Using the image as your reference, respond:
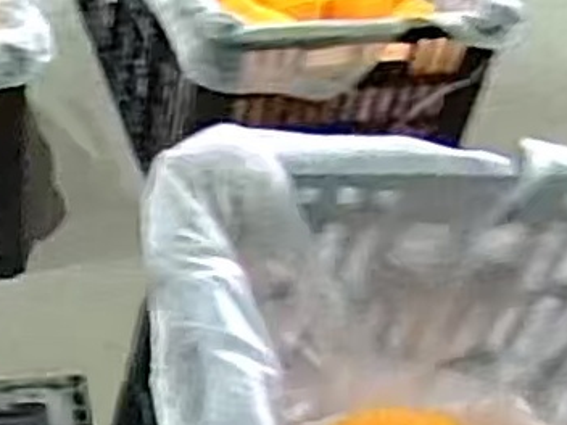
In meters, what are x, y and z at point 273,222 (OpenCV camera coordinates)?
(-0.005, 0.005, 0.510)

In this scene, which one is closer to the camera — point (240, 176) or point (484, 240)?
point (240, 176)

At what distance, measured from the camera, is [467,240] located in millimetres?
573

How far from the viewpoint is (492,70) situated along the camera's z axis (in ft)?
3.994

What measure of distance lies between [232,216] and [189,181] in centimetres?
3.1

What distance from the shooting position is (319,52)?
1.097 metres

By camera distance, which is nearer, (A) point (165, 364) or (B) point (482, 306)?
(A) point (165, 364)

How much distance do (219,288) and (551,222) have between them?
225mm

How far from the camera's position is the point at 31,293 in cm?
109.5

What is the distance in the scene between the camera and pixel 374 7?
45.91 inches

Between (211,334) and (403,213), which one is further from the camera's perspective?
(403,213)

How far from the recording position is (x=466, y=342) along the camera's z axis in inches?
24.86

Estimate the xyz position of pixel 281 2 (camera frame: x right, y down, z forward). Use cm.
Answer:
(-0.4, -23.7, 122.2)

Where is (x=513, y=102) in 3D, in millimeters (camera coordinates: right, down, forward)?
(331, -160, 1625)

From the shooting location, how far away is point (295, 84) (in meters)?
1.108

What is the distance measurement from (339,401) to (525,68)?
1.087m

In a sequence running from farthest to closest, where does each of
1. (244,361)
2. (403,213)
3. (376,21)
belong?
(376,21) > (403,213) > (244,361)

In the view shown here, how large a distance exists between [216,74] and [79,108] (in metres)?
0.345

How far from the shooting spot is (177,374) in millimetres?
428

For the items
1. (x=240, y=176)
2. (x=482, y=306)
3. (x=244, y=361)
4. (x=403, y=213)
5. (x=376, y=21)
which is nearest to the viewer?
(x=244, y=361)

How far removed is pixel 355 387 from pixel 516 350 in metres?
0.101

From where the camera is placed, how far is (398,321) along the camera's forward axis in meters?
0.600

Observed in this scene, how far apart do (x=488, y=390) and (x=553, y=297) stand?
0.247 feet
